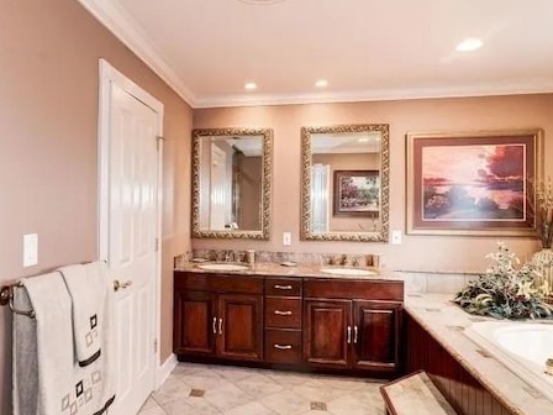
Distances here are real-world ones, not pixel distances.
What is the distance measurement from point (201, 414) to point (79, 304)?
138 cm

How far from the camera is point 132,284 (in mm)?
2345

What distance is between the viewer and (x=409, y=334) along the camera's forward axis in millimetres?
2928

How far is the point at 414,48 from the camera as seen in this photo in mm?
2609

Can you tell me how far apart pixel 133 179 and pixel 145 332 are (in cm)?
109

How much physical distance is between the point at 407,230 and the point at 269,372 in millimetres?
1726

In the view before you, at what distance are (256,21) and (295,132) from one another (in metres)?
1.53

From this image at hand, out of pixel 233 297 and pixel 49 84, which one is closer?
pixel 49 84

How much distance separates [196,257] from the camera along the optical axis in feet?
11.9

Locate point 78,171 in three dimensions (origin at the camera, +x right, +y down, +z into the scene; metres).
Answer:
(-0.96, -0.18, 1.74)

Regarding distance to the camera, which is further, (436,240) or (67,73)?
(436,240)

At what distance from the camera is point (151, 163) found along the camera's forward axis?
260cm

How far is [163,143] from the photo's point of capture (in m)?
2.86

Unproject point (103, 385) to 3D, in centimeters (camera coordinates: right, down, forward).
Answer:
(-82, 84, 172)

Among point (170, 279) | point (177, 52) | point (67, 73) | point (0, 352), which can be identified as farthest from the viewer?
point (170, 279)

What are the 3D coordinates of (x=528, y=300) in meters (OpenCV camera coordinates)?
(1.72, 0.64, 2.76)

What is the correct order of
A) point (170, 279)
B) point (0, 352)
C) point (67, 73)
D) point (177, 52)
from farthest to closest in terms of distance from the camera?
point (170, 279) > point (177, 52) > point (67, 73) > point (0, 352)

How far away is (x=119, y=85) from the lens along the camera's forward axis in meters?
2.09

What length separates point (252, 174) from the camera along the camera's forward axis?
3.65 meters

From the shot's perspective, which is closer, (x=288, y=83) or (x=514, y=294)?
(x=514, y=294)

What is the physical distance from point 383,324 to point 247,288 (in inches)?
43.3

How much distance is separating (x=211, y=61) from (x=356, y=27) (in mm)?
1059

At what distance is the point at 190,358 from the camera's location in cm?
324
